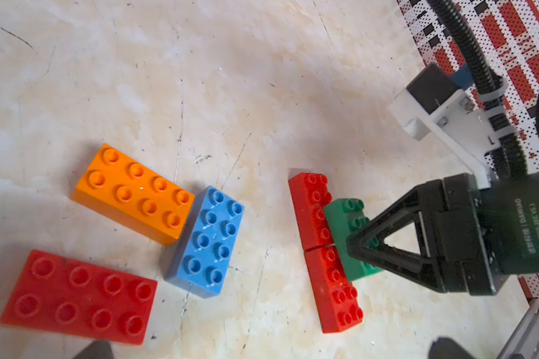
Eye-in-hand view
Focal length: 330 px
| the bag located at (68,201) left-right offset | can't see any bag |
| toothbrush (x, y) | no toothbrush in this image |
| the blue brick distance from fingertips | 11.9 centimeters |
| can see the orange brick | yes |
